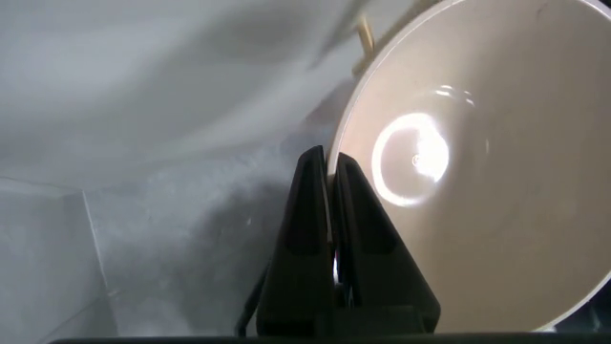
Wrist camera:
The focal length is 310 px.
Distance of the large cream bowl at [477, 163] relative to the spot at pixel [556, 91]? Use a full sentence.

In the real scene, the spot at pixel [556, 91] and the large cream bowl at [477, 163] are separated by 51 mm, point to point.

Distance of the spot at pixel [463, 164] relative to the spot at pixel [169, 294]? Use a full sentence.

In the real scene, the spot at pixel [169, 294] and the spot at pixel [463, 164] are separated by 694 mm, point to point.

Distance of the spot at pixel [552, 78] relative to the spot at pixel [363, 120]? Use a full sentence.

In the real scene, the spot at pixel [363, 120] and the spot at pixel [552, 78] are separated by 96 mm, point to point.

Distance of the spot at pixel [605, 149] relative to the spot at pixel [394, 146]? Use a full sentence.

In the real scene, the spot at pixel [394, 146] and the spot at pixel [605, 149] are separated by 100 mm, point to point.

